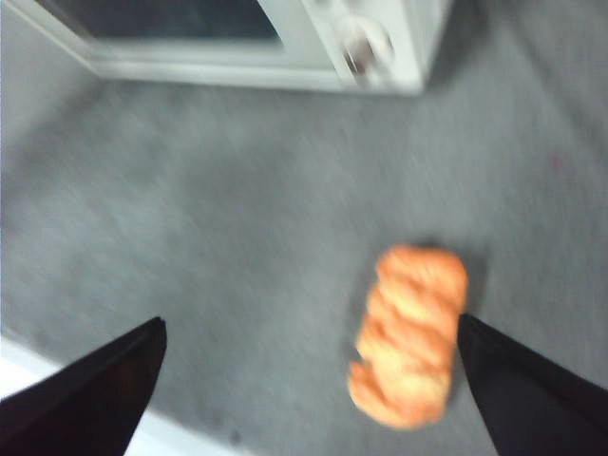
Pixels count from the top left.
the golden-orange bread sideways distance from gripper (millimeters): right: 58
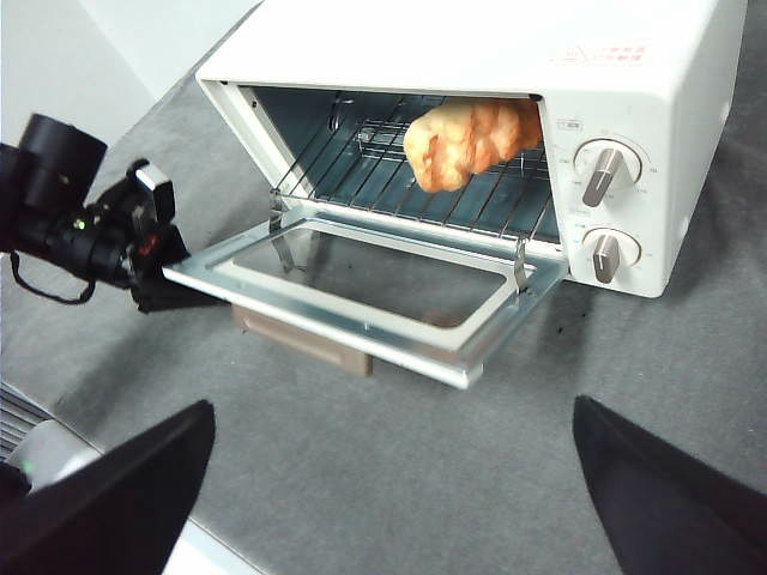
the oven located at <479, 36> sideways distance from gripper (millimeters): right: 52
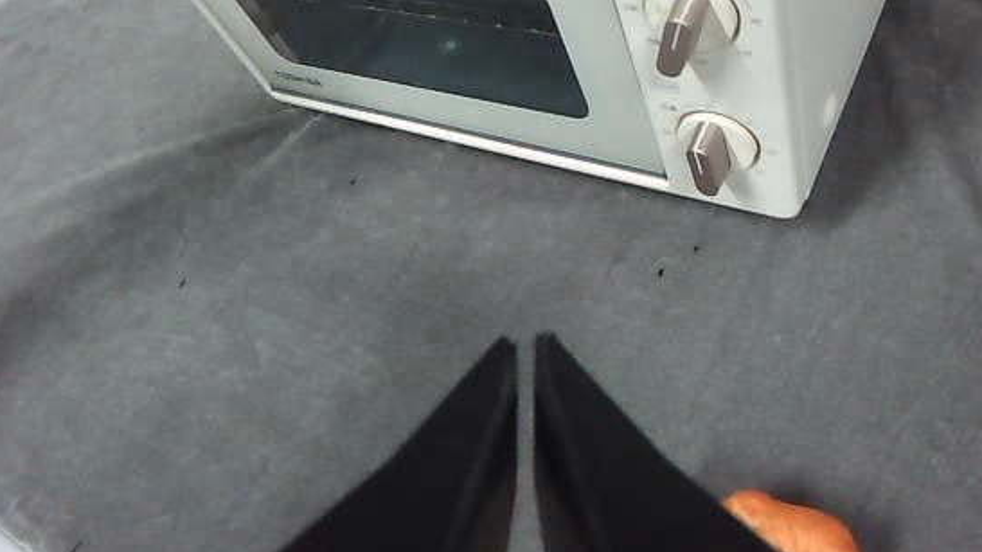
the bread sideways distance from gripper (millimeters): right: 99
